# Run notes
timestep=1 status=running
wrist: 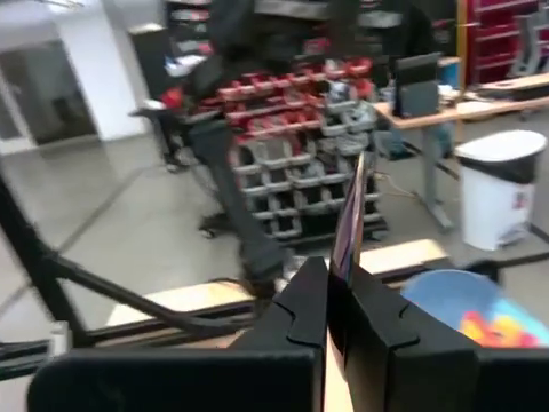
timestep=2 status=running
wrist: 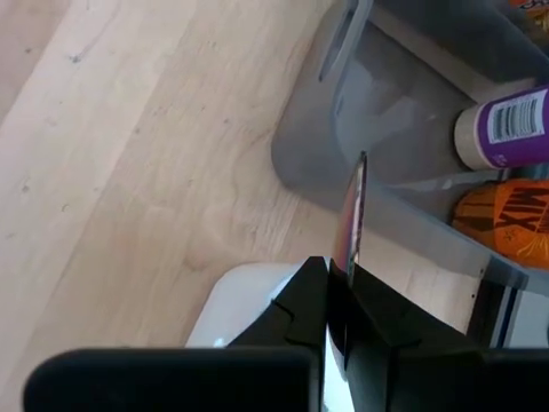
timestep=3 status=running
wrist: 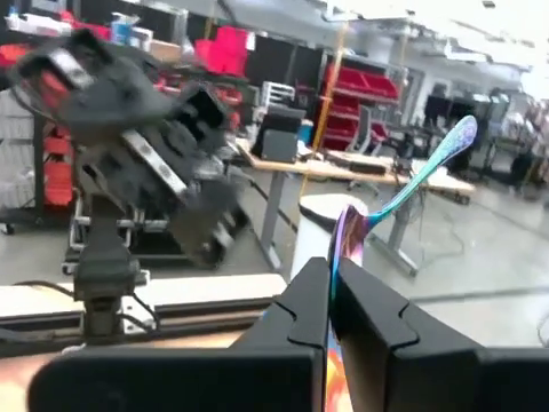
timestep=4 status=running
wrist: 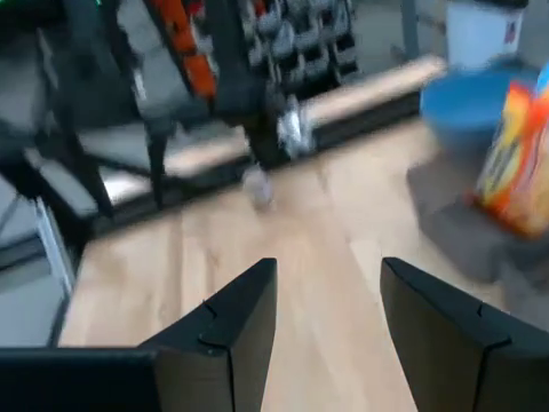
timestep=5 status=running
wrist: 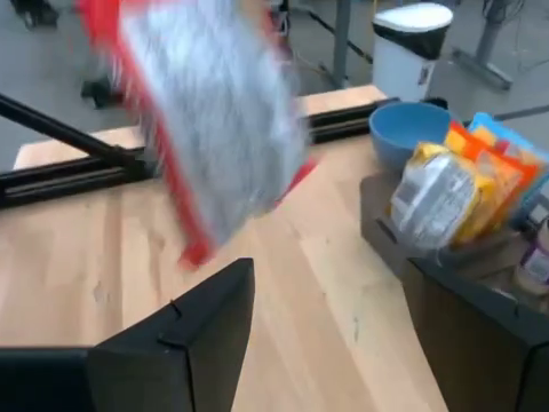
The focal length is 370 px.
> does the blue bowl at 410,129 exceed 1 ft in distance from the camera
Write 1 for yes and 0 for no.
1
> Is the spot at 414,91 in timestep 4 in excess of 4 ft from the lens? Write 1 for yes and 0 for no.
0
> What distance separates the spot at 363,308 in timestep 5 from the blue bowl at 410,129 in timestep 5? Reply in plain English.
About 1.2 ft, straight-line.
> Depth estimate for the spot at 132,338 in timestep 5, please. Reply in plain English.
0.2 ft.
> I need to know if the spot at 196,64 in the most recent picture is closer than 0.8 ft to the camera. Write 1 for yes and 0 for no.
1
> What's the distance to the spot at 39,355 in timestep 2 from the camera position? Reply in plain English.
0.5 ft, roughly.
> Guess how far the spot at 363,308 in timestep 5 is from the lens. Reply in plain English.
I'd say 1.5 ft.
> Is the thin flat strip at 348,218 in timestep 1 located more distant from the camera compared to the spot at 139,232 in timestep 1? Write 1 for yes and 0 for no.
0
